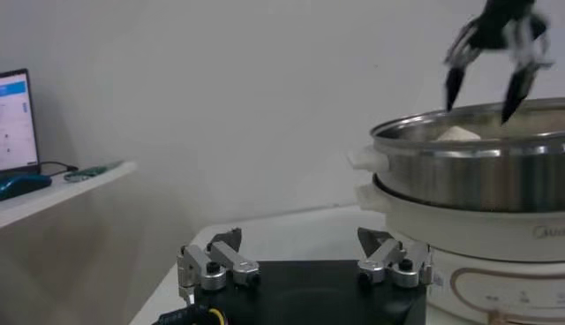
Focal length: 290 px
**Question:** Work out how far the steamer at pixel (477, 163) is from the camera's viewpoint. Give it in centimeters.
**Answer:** About 28.0 cm.

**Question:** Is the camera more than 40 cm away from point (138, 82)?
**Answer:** Yes

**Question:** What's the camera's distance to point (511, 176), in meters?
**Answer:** Roughly 0.269 m from the viewpoint.

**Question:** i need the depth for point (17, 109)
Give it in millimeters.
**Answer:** Looks like 679 mm.

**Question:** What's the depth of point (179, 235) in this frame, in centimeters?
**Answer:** 79.3 cm or so.

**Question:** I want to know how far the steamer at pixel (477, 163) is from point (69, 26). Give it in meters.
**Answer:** About 0.883 m, straight-line.

